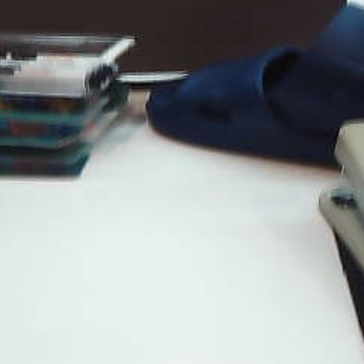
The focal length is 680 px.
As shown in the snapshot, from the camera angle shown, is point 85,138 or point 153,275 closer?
point 153,275

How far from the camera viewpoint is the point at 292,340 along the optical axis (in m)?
0.377

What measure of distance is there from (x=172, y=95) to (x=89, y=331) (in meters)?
0.326

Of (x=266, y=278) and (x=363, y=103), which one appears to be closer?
(x=266, y=278)

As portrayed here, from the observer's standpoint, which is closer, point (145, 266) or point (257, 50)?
point (145, 266)

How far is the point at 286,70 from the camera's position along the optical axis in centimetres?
63.0

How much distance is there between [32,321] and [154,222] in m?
0.138

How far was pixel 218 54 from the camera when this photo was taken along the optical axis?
2.488 ft

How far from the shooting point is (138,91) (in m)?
0.783

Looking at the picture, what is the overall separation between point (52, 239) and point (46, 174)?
4.62 inches

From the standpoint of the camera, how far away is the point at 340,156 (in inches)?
18.99

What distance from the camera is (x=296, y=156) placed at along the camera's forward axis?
0.592 metres

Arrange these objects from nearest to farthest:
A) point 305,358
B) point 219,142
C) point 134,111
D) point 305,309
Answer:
point 305,358
point 305,309
point 219,142
point 134,111

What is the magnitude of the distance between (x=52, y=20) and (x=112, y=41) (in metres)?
0.130

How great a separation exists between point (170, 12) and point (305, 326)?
0.446m

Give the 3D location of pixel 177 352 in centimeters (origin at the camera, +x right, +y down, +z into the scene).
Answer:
(-0.2, 9.3, 36.9)

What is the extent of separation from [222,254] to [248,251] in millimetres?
18

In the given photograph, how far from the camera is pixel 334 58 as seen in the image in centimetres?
55.1

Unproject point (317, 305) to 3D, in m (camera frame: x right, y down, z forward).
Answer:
(0.080, 0.073, 0.407)

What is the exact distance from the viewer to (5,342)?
0.381 meters

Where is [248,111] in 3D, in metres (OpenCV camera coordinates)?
(0.056, -0.060, 0.600)

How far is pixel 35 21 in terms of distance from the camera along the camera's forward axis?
75.5 centimetres

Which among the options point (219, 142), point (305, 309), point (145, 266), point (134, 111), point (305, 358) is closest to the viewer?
point (305, 358)
